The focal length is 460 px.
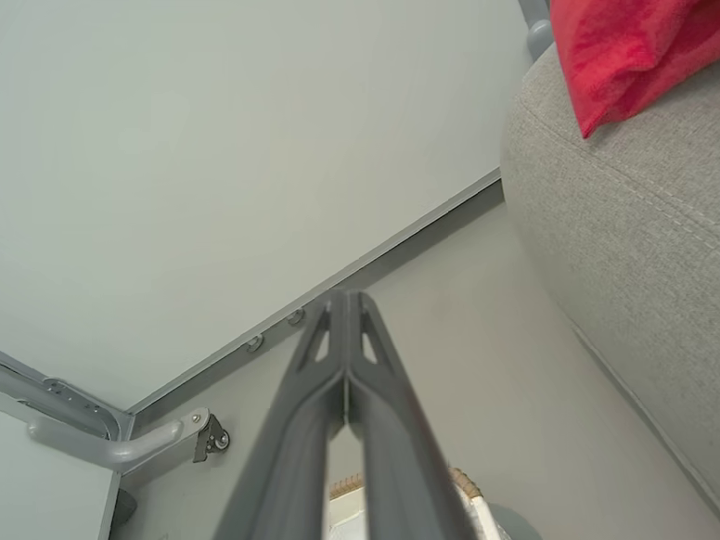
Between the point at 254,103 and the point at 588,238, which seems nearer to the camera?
the point at 588,238

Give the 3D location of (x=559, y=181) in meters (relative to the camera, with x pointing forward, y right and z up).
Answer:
(0.303, 0.129, 0.058)

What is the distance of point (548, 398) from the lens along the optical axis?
1.745ft

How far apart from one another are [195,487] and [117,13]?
71.9cm

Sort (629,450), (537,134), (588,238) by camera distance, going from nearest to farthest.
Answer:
(588,238) → (537,134) → (629,450)

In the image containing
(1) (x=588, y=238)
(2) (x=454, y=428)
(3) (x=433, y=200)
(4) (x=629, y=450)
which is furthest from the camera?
(3) (x=433, y=200)

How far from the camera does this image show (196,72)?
0.54 meters

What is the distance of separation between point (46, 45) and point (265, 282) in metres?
0.44

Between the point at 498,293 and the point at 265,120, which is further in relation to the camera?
the point at 498,293

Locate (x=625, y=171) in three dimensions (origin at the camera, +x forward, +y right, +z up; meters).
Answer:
(0.252, 0.143, 0.053)

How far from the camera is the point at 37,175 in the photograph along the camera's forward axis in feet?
1.88

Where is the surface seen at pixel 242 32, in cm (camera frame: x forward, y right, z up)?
(52.7, -14.0, 28.4)

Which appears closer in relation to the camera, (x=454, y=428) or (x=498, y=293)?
(x=454, y=428)

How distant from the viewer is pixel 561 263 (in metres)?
0.34

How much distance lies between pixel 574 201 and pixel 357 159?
1.333ft

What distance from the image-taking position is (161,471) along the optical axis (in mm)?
828

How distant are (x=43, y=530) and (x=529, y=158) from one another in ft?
2.58

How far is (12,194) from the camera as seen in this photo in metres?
0.58

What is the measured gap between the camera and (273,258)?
2.386 feet

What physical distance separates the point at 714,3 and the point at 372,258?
0.59 metres

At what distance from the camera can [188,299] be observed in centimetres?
74.2

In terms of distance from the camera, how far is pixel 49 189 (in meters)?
0.59

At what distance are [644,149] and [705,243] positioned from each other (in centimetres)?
6.3
